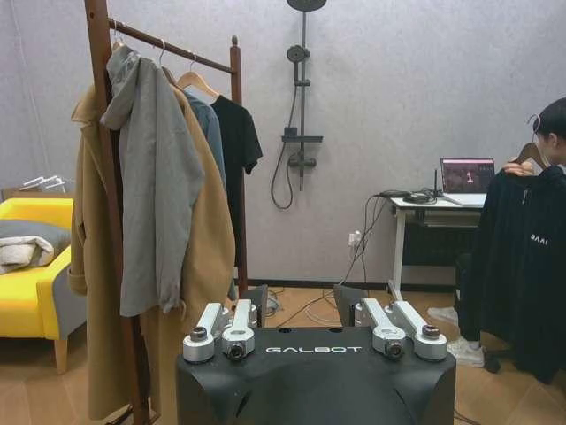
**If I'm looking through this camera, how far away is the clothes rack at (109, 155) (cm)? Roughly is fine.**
88 centimeters

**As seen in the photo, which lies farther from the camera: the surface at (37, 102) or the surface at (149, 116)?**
the surface at (37, 102)

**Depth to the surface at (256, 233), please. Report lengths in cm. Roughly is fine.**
247 centimeters

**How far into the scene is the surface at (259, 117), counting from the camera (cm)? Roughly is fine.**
225 centimeters

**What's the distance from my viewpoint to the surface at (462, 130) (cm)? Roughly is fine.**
221 centimeters

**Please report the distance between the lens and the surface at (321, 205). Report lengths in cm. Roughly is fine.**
237 centimeters

